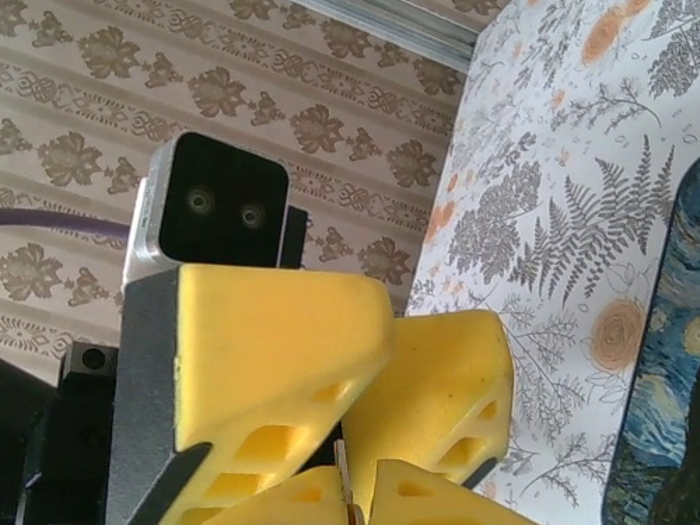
The 3D distance between the spot at pixel (594, 297) and the spot at pixel (70, 279) comes to 58cm.
The straight-line distance between the spot at pixel (437, 424) and the spot at pixel (367, 95) is 69cm.
Between the spot at pixel (214, 186) and the spot at pixel (116, 511), the distance is 10cm.
In camera coordinates, the spot at pixel (437, 424) has a depth of 11cm.
From where the picture was taken, the spot at pixel (214, 186) is about 17cm away.
